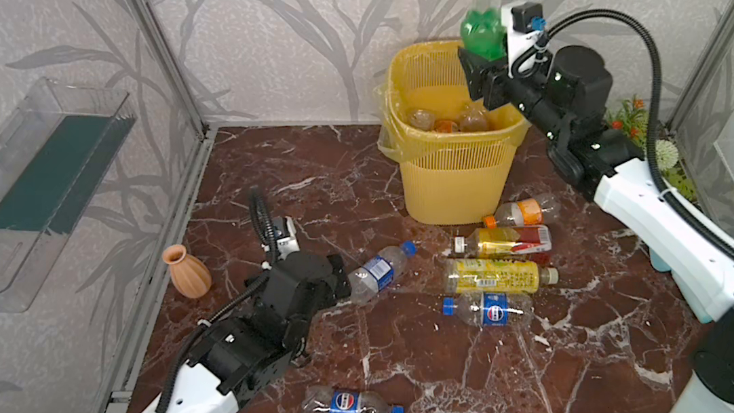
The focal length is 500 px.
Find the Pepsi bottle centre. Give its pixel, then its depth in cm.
(484, 310), 86.7 cm
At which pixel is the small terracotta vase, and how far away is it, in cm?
(190, 276), 88.7 cm
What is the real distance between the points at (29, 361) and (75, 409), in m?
0.155
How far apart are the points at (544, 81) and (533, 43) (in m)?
0.053
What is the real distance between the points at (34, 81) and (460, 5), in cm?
74.3
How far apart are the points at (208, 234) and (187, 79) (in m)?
0.371
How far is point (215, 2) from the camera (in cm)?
101.5
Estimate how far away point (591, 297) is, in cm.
94.6
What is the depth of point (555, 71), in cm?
56.9
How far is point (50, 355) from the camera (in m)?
0.782
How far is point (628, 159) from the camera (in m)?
0.568
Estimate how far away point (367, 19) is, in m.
1.053
